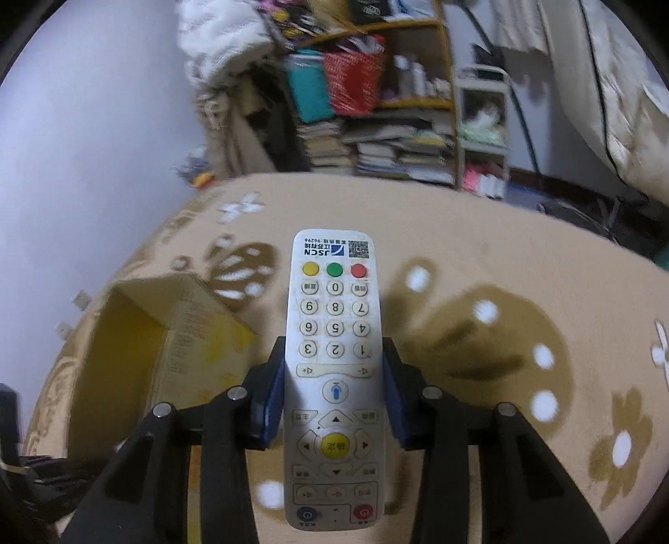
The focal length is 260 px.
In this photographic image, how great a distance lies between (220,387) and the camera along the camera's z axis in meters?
0.185

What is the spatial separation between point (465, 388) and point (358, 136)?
3.408ft

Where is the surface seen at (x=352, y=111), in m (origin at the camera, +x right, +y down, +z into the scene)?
(0.069, -0.602, 0.790)

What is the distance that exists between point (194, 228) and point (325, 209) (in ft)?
0.900

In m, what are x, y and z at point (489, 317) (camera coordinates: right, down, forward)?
(0.142, 0.036, 0.202)

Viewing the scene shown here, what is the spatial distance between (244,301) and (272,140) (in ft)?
3.693

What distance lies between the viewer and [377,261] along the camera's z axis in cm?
28.1

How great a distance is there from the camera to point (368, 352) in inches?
4.10

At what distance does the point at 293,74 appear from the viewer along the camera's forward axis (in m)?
0.746

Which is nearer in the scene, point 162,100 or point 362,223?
point 362,223

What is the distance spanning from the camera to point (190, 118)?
1035mm

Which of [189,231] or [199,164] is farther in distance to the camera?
[199,164]

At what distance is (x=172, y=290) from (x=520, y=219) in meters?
0.412

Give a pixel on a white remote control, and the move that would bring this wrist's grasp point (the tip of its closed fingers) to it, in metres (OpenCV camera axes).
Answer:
(335, 335), offset (0.000, -0.013, -0.023)

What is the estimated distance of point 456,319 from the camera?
21.2 centimetres

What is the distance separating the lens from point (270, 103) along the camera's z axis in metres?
1.011

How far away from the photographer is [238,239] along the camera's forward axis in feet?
1.219

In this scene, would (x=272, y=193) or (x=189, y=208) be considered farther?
(x=189, y=208)
